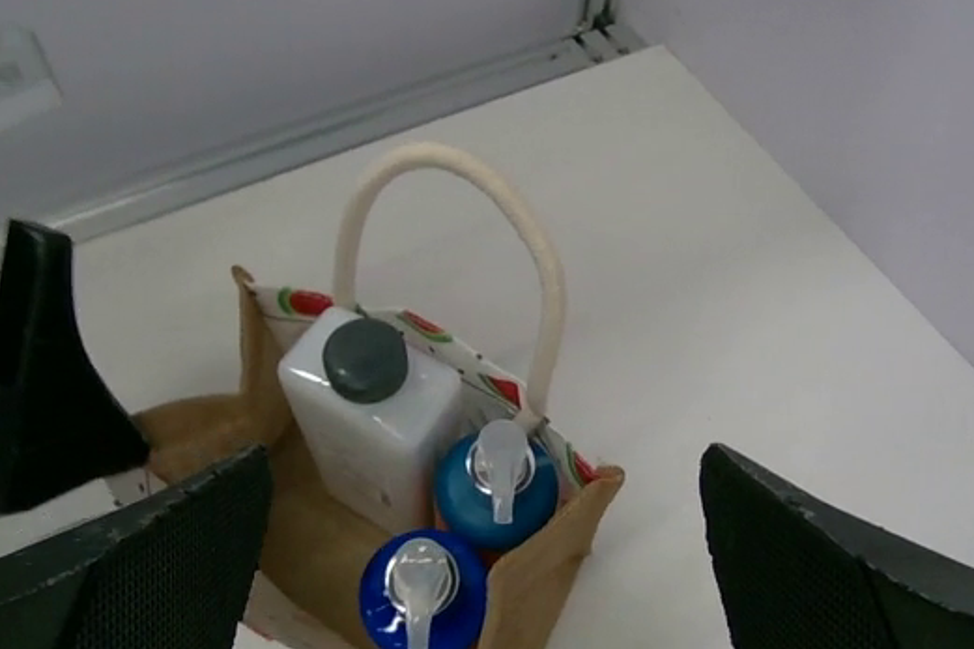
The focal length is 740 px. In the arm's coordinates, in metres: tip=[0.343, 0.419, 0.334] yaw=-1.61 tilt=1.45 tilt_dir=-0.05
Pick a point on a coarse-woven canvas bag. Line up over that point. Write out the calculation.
Coarse-woven canvas bag: at (320, 545)
Going straight down, the gripper lands at: (460, 639)
Error right in the picture ≈ -0.083 m
Error up in the picture ≈ 0.083 m
Picture right, in the arm's axes = (cos(yaw), sin(yaw)) = (cos(-1.61), sin(-1.61)) = (-0.039, -0.999)
Picture up, in the arm's axes = (-sin(yaw), cos(yaw)) = (0.999, -0.039)
Move = error right × picture right + error up × picture up = -0.083 × (-0.039, -0.999) + 0.083 × (0.999, -0.039) = (0.086, 0.080) m
Goal = tip + move = (0.343, 0.419) + (0.086, 0.080) = (0.429, 0.499) m
Distance to move = √(0.086² + 0.080²) = 0.117 m
Already lined up (within 0.02 m)? 0.117 ≥ 0.02, so no
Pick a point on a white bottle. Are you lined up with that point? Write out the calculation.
White bottle: at (374, 401)
Going straight down, the gripper lands at: (460, 639)
Error right in the picture ≈ -0.039 m
Error up in the picture ≈ 0.089 m
Picture right, in the arm's axes = (cos(yaw), sin(yaw)) = (cos(-1.61), sin(-1.61)) = (-0.039, -0.999)
Picture up, in the arm's axes = (-sin(yaw), cos(yaw)) = (0.999, -0.039)
Move = error right × picture right + error up × picture up = -0.039 × (-0.039, -0.999) + 0.089 × (0.999, -0.039) = (0.090, 0.035) m
Goal = tip + move = (0.343, 0.419) + (0.090, 0.035) = (0.433, 0.454) m
Distance to move = √(0.090² + 0.035²) = 0.097 m
Lined up (within 0.02 m)? 0.097 ≥ 0.02, so no
